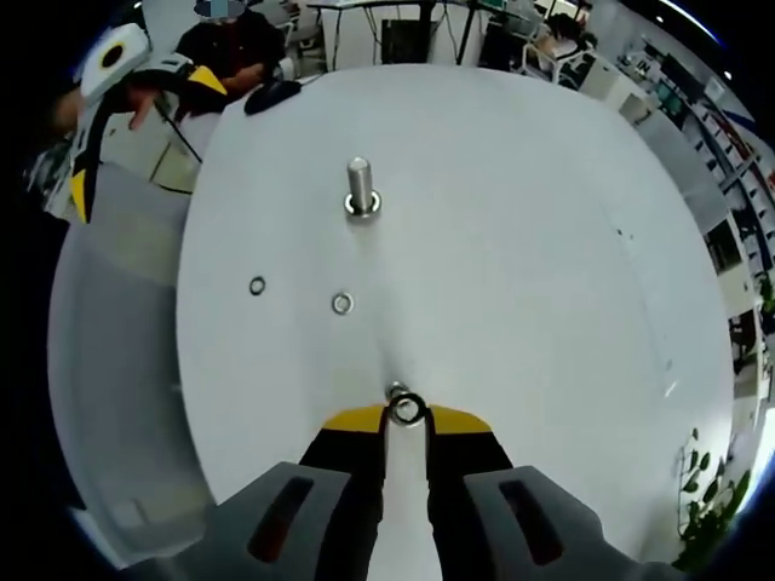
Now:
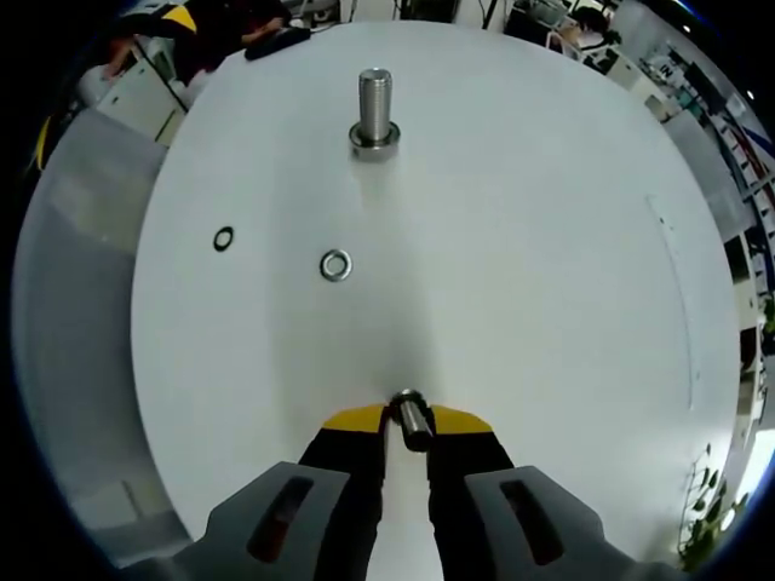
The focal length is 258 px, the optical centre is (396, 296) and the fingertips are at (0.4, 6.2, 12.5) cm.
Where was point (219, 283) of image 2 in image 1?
[257, 320]
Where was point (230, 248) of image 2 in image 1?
[263, 293]
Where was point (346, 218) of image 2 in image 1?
[345, 266]
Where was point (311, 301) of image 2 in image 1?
[327, 330]
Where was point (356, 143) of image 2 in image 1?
[349, 211]
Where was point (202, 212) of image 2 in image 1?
[233, 262]
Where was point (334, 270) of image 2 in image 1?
[342, 307]
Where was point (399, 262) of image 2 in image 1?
[386, 298]
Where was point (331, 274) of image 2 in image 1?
[340, 310]
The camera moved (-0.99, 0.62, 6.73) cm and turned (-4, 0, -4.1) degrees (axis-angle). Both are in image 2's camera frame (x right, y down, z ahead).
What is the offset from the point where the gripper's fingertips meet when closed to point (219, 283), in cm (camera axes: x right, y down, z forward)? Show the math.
Match in image 1: (257, 320)
Lens distortion: too large to triangulate
Estimated depth ≈ 14.0 cm
Right of the camera ≈ -11.5 cm
Down from the camera ≈ -0.8 cm
Offset = (right, down, depth) - fingertips = (-11.5, -0.8, 14.0) - (0.4, 6.2, 12.5) = (-11.9, -7.0, 1.5) cm
Would closing now pinch that exact spot? no
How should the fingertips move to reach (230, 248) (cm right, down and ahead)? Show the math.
Match in image 1: (263, 293)
Lens distortion: too large to triangulate
Estimated depth ≈ 14.5 cm
Right of the camera ≈ -11.1 cm
Down from the camera ≈ -3.2 cm
Offset = (right, down, depth) - fingertips = (-11.1, -3.2, 14.5) - (0.4, 6.2, 12.5) = (-11.5, -9.4, 2.0) cm
Would closing now pinch that exact spot? no
